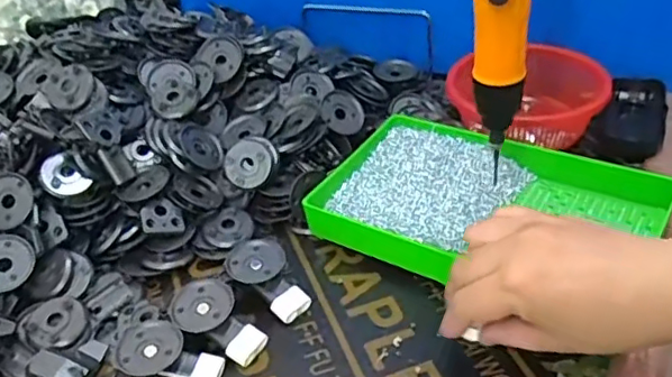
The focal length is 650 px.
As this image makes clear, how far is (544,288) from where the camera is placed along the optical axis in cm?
34.0

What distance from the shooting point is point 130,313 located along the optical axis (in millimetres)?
466

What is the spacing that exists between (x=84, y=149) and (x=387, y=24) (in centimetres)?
34.8

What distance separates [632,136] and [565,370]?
252 millimetres

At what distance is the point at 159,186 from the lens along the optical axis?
20.50 inches

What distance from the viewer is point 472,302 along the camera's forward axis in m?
0.367

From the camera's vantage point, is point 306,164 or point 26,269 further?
point 306,164

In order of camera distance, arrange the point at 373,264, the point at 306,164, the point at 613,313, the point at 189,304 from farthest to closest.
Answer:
the point at 306,164 → the point at 373,264 → the point at 189,304 → the point at 613,313

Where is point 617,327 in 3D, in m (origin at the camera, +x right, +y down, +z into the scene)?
(0.147, 0.072, 0.337)

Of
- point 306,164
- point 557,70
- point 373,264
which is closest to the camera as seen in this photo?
point 373,264

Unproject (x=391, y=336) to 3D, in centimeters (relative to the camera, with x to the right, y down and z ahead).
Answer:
(3.8, 10.1, 44.3)

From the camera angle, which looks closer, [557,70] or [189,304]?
[189,304]

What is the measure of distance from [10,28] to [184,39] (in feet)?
0.971

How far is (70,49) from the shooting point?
567 mm

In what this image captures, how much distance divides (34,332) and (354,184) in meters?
0.266

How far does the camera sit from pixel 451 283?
39.2cm

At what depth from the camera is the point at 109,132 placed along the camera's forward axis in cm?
51.6

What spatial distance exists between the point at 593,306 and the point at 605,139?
274 mm

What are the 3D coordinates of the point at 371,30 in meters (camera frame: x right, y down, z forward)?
(0.039, -0.175, 0.715)

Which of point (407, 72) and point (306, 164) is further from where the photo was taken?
point (407, 72)

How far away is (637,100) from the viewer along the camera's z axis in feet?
2.051

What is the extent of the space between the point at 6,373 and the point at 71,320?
0.052 m

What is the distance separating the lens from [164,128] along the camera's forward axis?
0.549 meters
